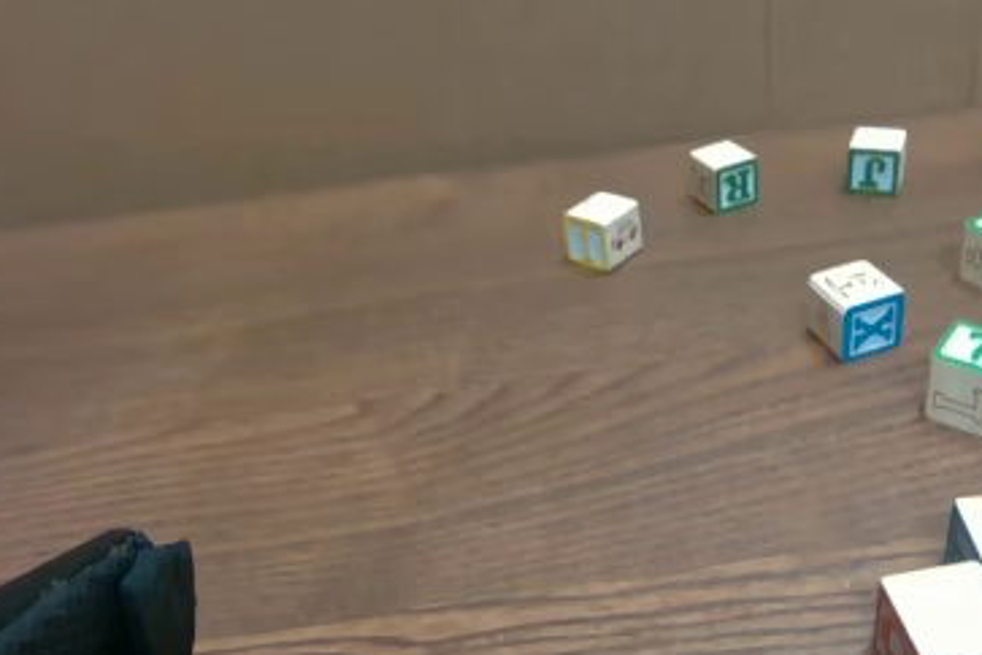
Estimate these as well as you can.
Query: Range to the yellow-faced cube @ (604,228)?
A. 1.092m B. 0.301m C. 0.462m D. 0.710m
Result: C.
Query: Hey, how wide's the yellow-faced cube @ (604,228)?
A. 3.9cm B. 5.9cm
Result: A.
